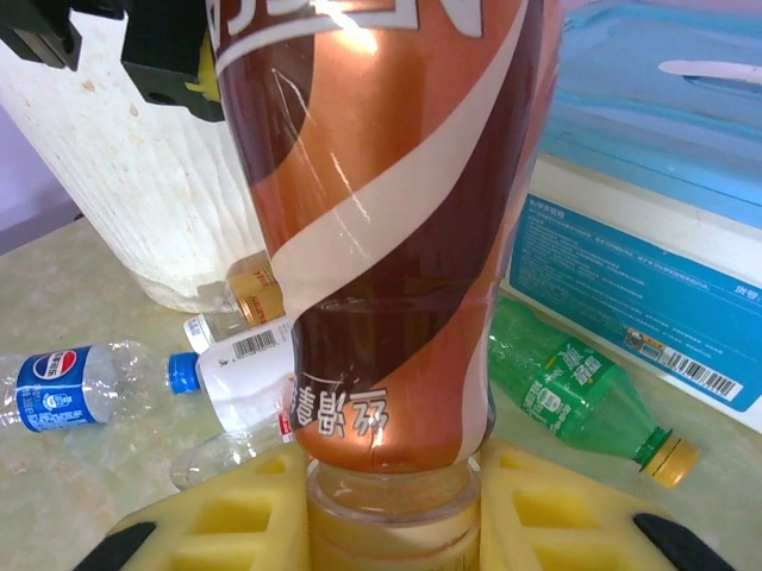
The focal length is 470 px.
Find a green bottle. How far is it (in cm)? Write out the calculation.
Location: (572, 393)
Endpoints: (559, 438), (611, 360)
Span in pixels = sqrt((611 - 559)^2 + (438 - 360)^2) = 94 px
Physical span: about 5.9 cm
Depth = focal length * physical span / span in pixels = 470 * 5.9 / 94 = 29.5 cm
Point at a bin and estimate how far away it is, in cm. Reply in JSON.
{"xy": [131, 179], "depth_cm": 31.5}
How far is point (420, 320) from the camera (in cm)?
6.8
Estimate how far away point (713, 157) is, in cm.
22.2
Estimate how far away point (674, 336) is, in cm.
30.2
